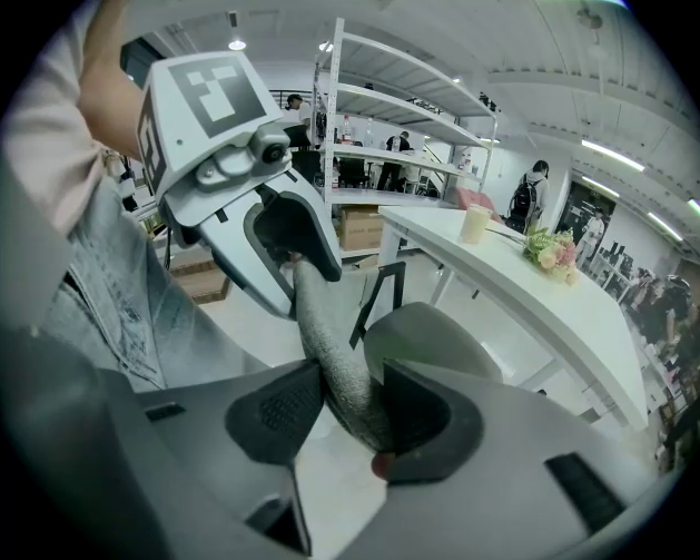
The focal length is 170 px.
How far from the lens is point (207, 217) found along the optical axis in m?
0.09

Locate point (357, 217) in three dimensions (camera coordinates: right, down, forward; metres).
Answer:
(0.063, -0.514, 1.323)

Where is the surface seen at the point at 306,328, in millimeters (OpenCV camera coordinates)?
(-29, 33, 108)

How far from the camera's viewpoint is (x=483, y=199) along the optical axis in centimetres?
143.9

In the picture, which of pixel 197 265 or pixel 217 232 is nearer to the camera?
pixel 217 232

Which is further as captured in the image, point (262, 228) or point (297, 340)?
point (297, 340)

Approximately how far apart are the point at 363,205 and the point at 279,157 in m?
1.47

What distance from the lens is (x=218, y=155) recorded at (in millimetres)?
79

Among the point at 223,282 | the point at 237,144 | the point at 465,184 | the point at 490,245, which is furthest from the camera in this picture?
the point at 465,184

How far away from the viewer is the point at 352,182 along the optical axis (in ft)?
10.34

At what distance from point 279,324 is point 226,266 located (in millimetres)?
1063

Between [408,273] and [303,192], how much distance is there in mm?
1618

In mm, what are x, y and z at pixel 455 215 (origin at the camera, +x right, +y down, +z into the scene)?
(408, -249, 556)

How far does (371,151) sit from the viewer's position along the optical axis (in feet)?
3.37

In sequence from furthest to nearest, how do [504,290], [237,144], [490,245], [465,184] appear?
[465,184]
[490,245]
[504,290]
[237,144]

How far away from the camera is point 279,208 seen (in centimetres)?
14.6

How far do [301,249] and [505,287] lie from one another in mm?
325

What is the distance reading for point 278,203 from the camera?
13.8 centimetres

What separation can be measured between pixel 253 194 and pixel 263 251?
46mm

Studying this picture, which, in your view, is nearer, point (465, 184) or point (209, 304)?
point (209, 304)

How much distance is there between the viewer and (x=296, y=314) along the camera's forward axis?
0.12 m

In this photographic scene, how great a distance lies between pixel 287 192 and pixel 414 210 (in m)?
0.50

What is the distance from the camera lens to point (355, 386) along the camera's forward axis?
87 millimetres
